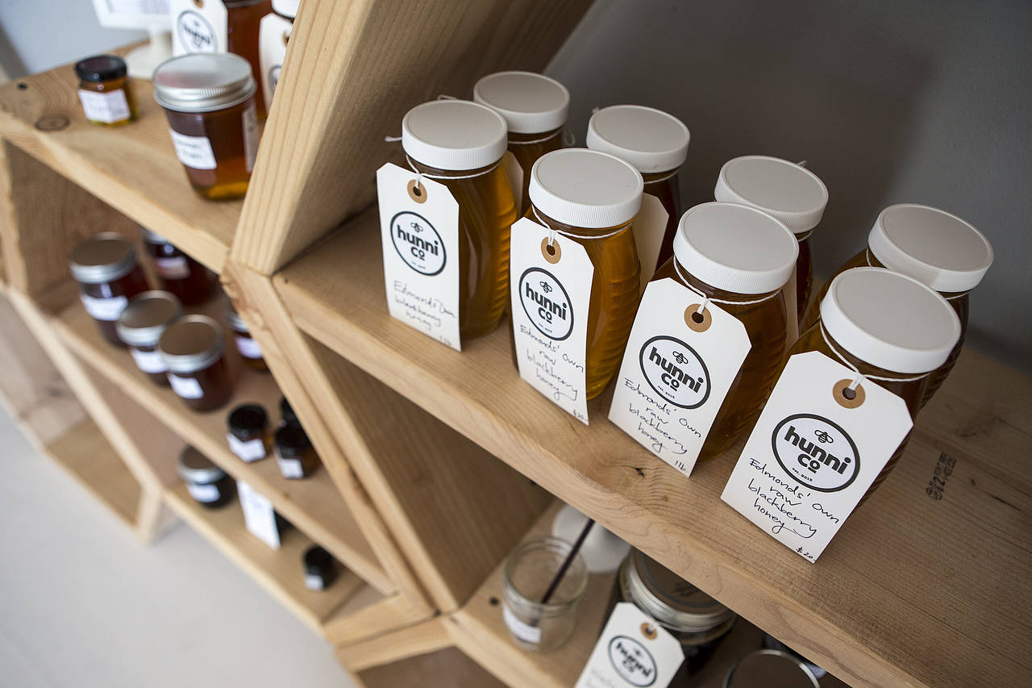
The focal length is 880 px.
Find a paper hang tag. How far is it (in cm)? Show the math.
Pixel: (815, 452)
Edge pixels: (767, 531), (855, 374)
Span in pixels = √((855 - 767)² + (531 - 374)²) = 180 px
Physical span ≈ 8.2 cm
Distance = focal length × physical span / span in pixels = 880 × 8.2 / 180 = 40.1 cm
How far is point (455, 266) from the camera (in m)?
0.485
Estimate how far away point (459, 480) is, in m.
0.735
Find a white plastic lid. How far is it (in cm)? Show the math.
Pixel: (890, 320)
Edge pixels: (826, 295), (955, 345)
Span in pixels = √((955 - 826)² + (345 - 295)²) = 138 px
Physical span ≈ 6.0 cm
Distance = focal length × physical span / span in pixels = 880 × 6.0 / 138 = 38.3 cm
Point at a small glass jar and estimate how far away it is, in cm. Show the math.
Pixel: (741, 291)
Edge pixels: (730, 205), (747, 427)
Span in pixels = √((747 - 730)² + (427 - 205)²) = 223 px
Physical span ≈ 10.6 cm
Distance = focal length × physical span / span in pixels = 880 × 10.6 / 223 = 41.8 cm
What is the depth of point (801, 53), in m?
0.559
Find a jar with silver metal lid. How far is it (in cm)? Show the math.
Pixel: (210, 118)
Edge pixels: (195, 52), (230, 198)
Span in pixels = √((230 - 195)² + (198 - 52)²) = 150 px
Physical span ≈ 10.5 cm
Distance = focal length × physical span / span in pixels = 880 × 10.5 / 150 = 61.6 cm
